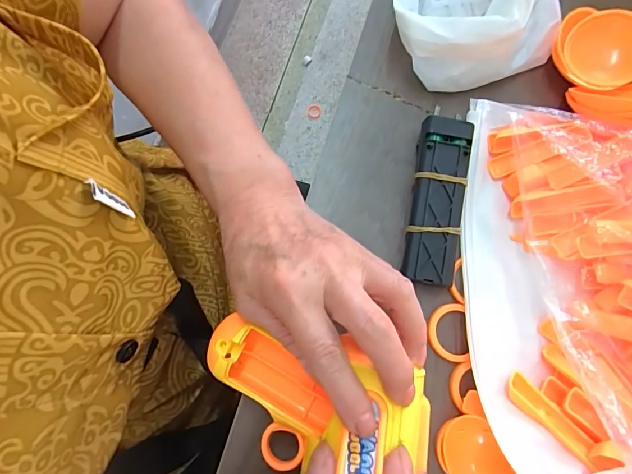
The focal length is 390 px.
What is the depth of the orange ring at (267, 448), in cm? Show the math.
Endpoints: (278, 422), (278, 472)
Actual size ≈ 2.7 cm
Apparent size = 472 − 422 = 50 px
Depth = focal length × actual size ÷ apparent size = 390 × 2.7 ÷ 50 = 21.1 cm
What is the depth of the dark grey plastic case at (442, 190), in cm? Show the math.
Endpoints: (448, 117), (426, 284)
Actual size ≈ 11.0 cm
Apparent size = √((448 − 426)² + (284 − 117)²) = 168 px
Depth = focal length × actual size ÷ apparent size = 390 × 11.0 ÷ 168 = 25.5 cm
